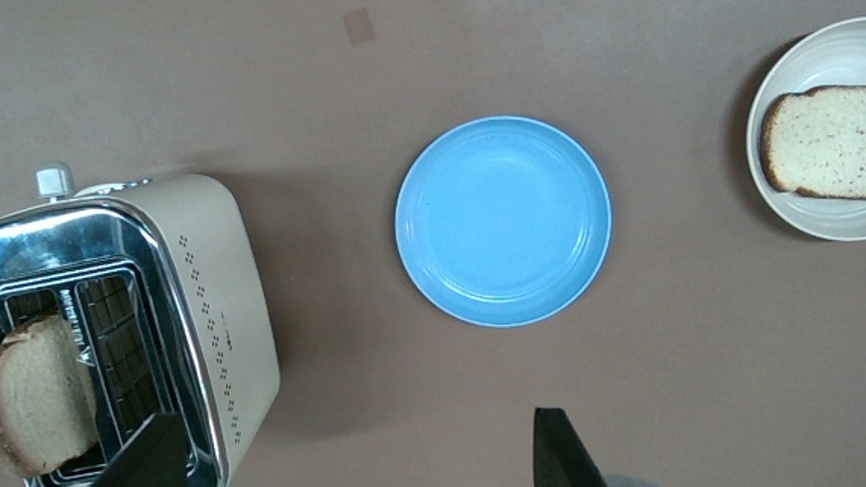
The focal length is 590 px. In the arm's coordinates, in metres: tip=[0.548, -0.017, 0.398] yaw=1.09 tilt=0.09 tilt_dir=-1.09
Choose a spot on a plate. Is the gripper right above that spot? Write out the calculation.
Plate: pixel (502, 207)
Spot straight below the gripper: (411, 198)
Gap right in the picture ≈ 0.085 m
Gap up in the picture ≈ -0.012 m
Picture right, in the arm's axes = (cos(yaw), sin(yaw)) = (cos(1.09), sin(1.09)) = (0.462, 0.887)
Picture up, in the arm's axes = (-sin(yaw), cos(yaw)) = (-0.887, 0.462)
Move = gap right · picture right + gap up · picture up = 0.085 · (0.462, 0.887) + (-0.012) · (-0.887, 0.462) = (0.050, 0.070) m
New position = tip + move = (0.548, -0.017) + (0.050, 0.070) = (0.598, 0.053) m
Length of the move = √(0.050² + 0.070²) = 0.086 m
Lined up (within 0.02 m)? 0.086 ≥ 0.02, so no
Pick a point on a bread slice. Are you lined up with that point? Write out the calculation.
Bread slice: pixel (34, 398)
Spot straight below the gripper: (411, 198)
Gap right in the picture ≈ -0.248 m
Gap up in the picture ≈ -0.101 m
Picture right, in the arm's axes = (cos(yaw), sin(yaw)) = (cos(1.09), sin(1.09)) = (0.462, 0.887)
Picture up, in the arm's axes = (-sin(yaw), cos(yaw)) = (-0.887, 0.462)
Move = gap right · picture right + gap up · picture up = -0.248 · (0.462, 0.887) + (-0.101) · (-0.887, 0.462) = (-0.025, -0.267) m
New position = tip + move = (0.548, -0.017) + (-0.025, -0.267) = (0.523, -0.284) m
Length of the move = √((-0.025)² + (-0.267)²) = 0.268 m
Lined up (within 0.02 m)? 0.268 ≥ 0.02, so no
